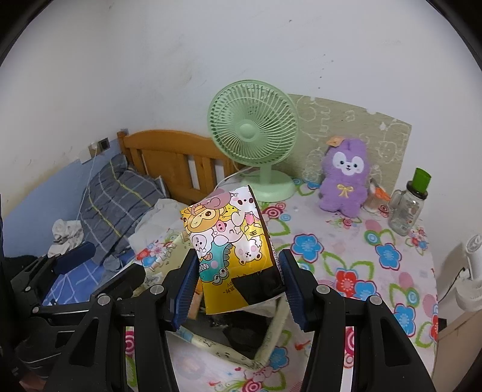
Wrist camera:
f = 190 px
**Which one is farther, camera-wise: the flowered tablecloth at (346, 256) or the purple plush toy?
A) the purple plush toy
B) the flowered tablecloth**
A)

**Which one is farther, camera-wise: the green desk fan or the cream fabric storage box?
A) the green desk fan
B) the cream fabric storage box**
A)

**the cartoon-print tissue pack broader than 2 cm
A) No
B) Yes**
B)

